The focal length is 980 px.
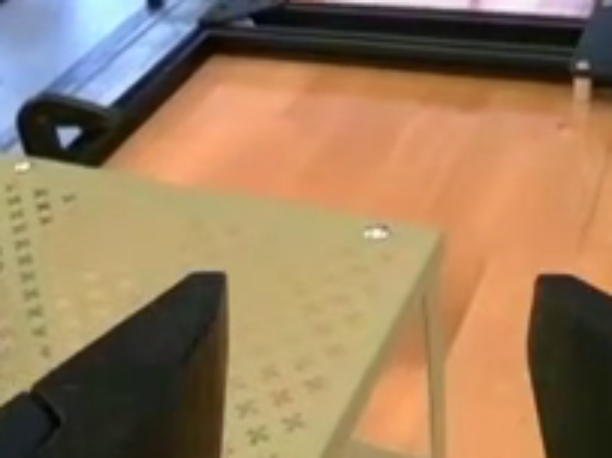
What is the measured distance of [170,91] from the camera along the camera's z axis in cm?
77.5

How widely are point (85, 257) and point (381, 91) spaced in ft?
1.336

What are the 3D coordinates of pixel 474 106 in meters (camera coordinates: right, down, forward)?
(0.122, -0.089, 0.705)

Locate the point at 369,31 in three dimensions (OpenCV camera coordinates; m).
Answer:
(0.052, -0.165, 0.803)

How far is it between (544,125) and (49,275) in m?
0.410

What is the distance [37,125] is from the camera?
2.392 ft

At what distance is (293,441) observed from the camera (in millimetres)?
295

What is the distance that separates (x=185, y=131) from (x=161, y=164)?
47mm

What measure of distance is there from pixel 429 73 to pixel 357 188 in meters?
0.161

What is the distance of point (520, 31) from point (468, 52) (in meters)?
0.051

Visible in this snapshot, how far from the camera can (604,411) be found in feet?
0.287

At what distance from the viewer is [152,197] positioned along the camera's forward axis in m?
0.409

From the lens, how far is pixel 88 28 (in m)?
3.071

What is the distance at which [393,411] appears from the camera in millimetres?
482

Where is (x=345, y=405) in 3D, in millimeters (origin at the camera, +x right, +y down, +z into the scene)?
(12, 53, 304)

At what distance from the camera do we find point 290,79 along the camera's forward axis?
2.539 ft

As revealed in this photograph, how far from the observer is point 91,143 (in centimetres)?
70.7
